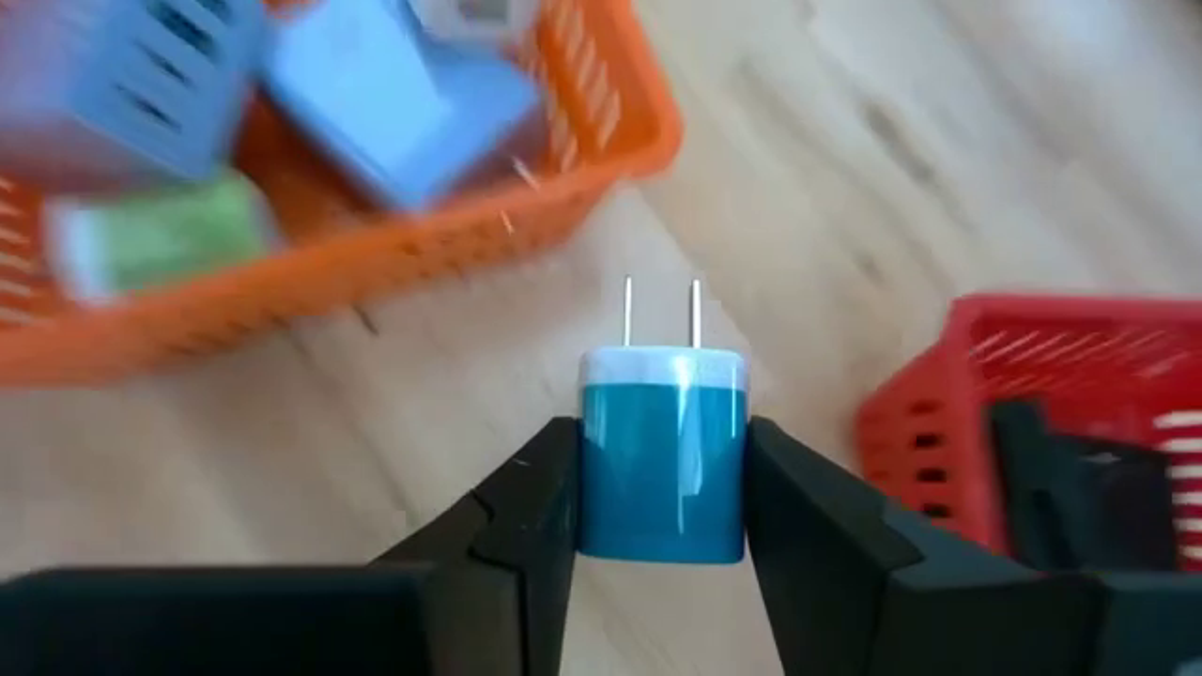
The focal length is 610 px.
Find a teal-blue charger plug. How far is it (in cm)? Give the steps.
Pixel: (662, 393)
Edges: (582, 419), (745, 421)
Size in the image = sqrt((745 - 582)^2 + (421 - 419)^2) = 163 px
Actual size: about 2.6 cm
Distance = focal length * actual size / size in the image = 610 * 2.6 / 163 = 9.7 cm
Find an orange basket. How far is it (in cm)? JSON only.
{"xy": [361, 252], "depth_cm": 10.6}
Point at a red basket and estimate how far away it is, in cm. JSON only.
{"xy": [1099, 355], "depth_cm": 14.0}
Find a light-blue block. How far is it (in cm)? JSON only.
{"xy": [126, 72], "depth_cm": 11.2}
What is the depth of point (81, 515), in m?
0.137
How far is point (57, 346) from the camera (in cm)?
10.6
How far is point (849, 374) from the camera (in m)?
0.170
